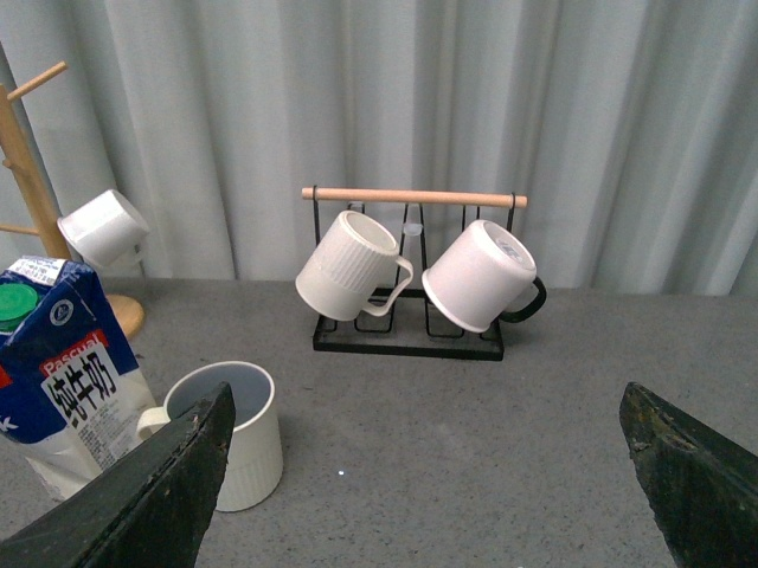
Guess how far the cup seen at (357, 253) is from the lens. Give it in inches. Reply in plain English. The camera sees the cup seen at (357, 253) at a depth of 18.8 inches.
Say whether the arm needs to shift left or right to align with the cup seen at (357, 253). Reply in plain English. Measured against the claw, the cup seen at (357, 253) lies left.
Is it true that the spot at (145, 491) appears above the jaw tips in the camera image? No.
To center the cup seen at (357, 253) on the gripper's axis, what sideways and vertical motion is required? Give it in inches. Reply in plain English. The sideways and vertical offset from the gripper's axis to the cup seen at (357, 253) is 1.3 inches to the left and 5.4 inches down.
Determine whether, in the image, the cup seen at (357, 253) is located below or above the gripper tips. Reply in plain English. The cup seen at (357, 253) appears above the gripper tips in the image.
